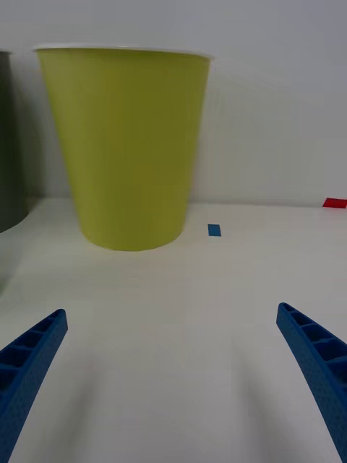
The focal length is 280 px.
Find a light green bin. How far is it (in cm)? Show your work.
Location: (128, 139)
Edges: (111, 248), (123, 48)
Size in pixels = √((123 − 111)² + (248 − 48)²) = 200 px
Actual size ≈ 22.7 cm
Depth = focal length × actual size / size in pixels = 280 × 22.7 / 200 = 31.8 cm
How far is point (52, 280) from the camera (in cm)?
31.9
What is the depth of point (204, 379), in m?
0.22
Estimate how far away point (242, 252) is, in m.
0.38
